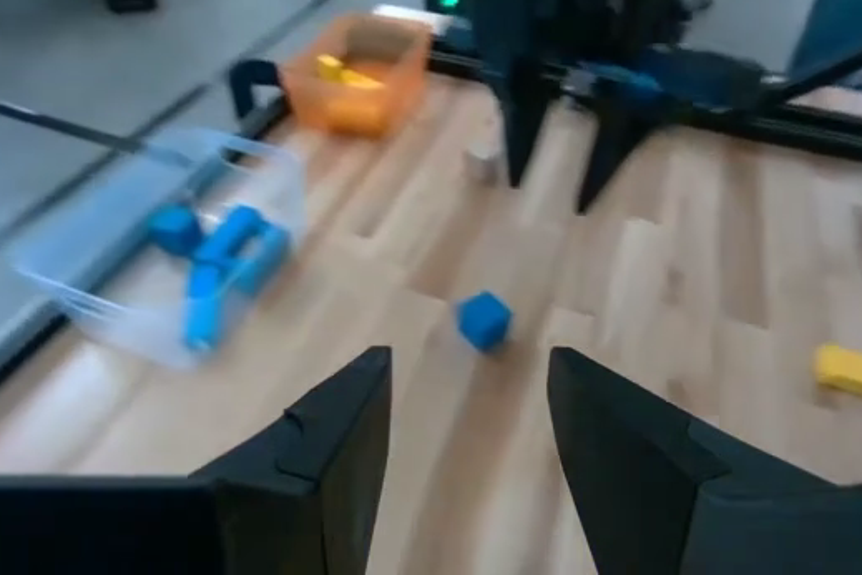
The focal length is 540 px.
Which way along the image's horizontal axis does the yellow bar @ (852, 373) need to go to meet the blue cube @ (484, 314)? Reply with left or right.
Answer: left
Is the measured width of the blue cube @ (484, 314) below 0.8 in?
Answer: no
